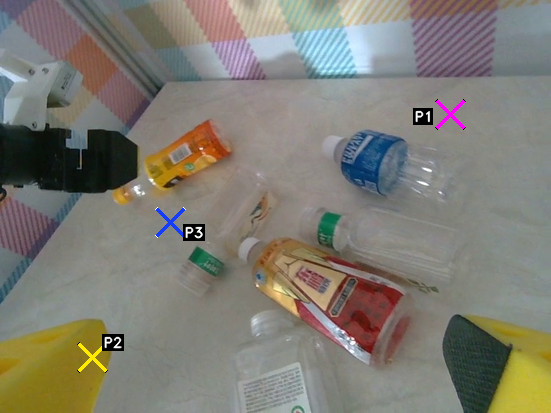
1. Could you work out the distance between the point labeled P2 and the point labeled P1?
43cm
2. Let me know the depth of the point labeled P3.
51cm
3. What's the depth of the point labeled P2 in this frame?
9cm
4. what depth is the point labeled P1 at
40cm
